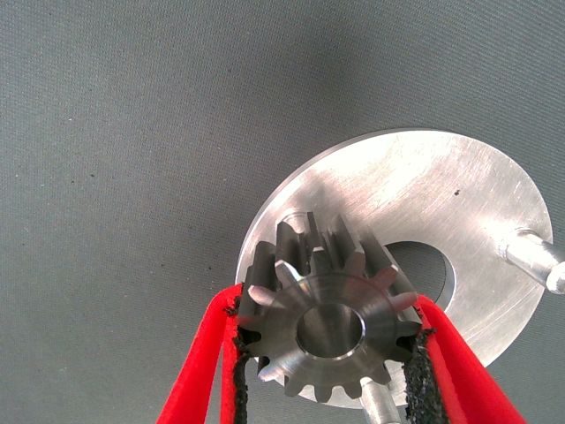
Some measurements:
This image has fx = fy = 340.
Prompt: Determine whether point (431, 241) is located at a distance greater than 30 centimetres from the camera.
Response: no

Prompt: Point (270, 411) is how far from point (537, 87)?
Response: I'd say 18.6 centimetres.

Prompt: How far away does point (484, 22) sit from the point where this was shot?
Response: 11.7 centimetres or so.

